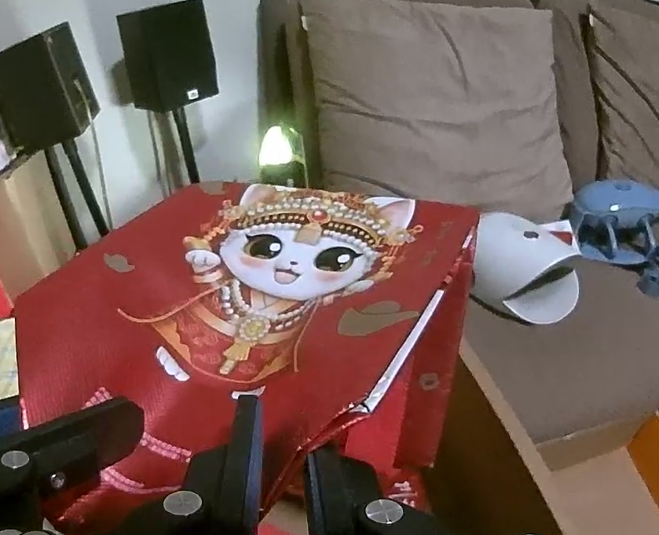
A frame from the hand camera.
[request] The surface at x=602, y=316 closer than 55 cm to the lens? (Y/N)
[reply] N
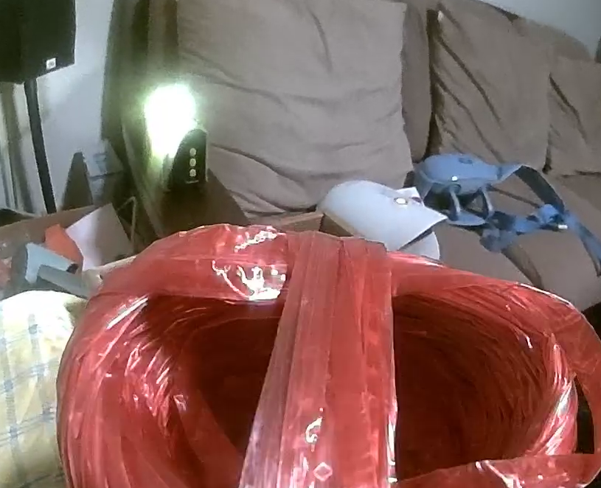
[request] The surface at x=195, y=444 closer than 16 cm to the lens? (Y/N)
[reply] Y
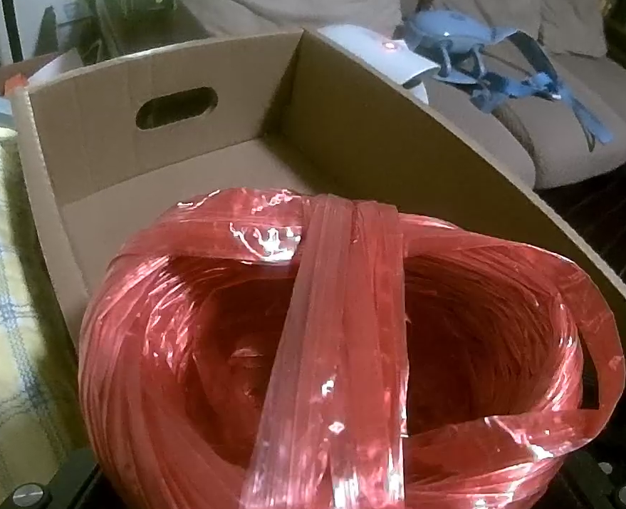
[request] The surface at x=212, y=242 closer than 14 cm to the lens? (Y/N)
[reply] Y
